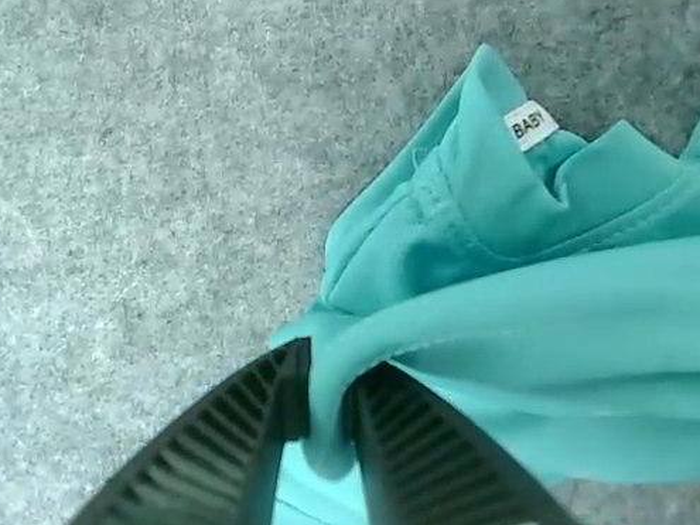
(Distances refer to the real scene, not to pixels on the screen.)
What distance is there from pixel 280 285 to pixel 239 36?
76mm

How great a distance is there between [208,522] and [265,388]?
0.110ft

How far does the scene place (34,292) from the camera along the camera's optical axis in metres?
0.211

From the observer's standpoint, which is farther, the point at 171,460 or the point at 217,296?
the point at 217,296

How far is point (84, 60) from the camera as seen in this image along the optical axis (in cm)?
19.9

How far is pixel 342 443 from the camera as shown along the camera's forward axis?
0.123 meters

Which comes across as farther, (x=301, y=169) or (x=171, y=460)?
(x=301, y=169)

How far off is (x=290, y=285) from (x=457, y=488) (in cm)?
11.4

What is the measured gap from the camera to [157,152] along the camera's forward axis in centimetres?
19.9

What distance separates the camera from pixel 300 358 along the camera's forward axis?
125 millimetres

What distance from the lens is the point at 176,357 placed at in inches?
8.12

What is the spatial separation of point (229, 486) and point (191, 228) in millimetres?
122

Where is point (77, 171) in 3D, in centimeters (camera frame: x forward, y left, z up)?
(20.4, 8.7, 2.9)

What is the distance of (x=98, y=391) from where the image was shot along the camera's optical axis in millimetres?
212

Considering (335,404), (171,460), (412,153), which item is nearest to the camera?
(171,460)

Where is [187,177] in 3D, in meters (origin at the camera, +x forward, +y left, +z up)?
(0.198, 0.050, 0.026)

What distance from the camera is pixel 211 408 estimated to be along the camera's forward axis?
0.108 m
